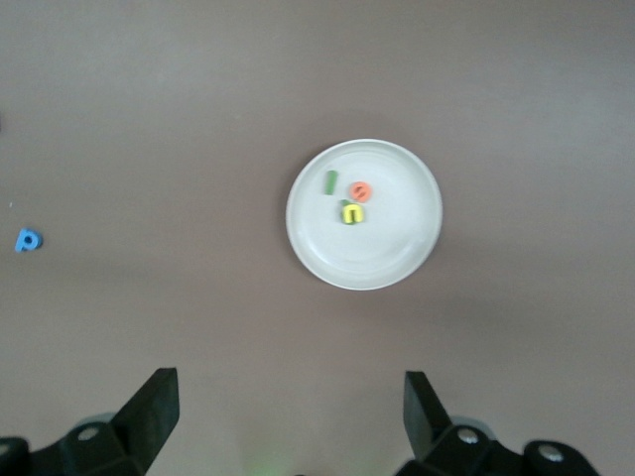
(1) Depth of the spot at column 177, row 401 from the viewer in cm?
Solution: 16 cm
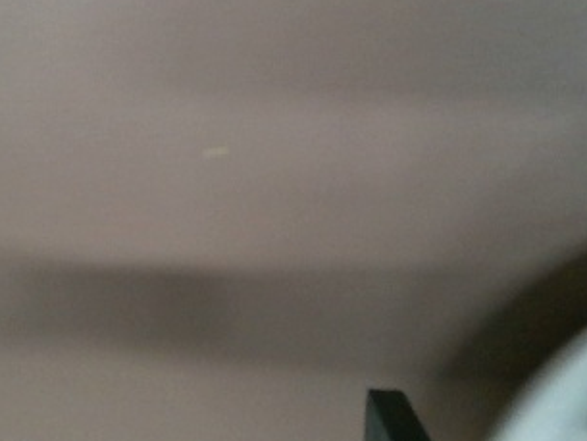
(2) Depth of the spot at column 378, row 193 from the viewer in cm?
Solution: 22 cm
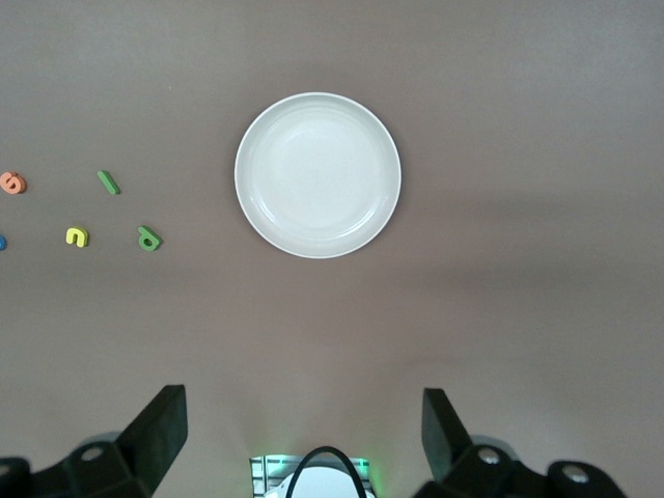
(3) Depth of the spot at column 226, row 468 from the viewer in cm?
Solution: 68 cm
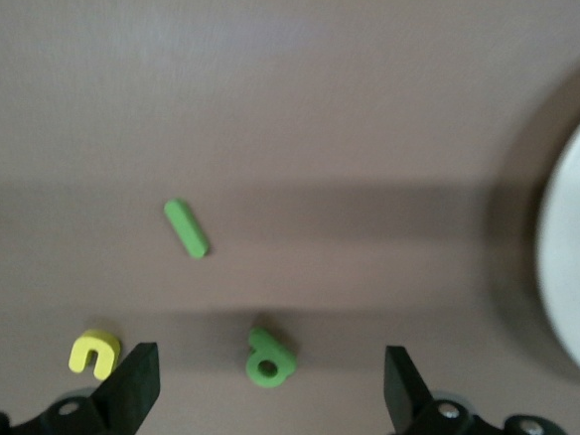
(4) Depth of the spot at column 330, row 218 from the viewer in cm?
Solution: 20 cm
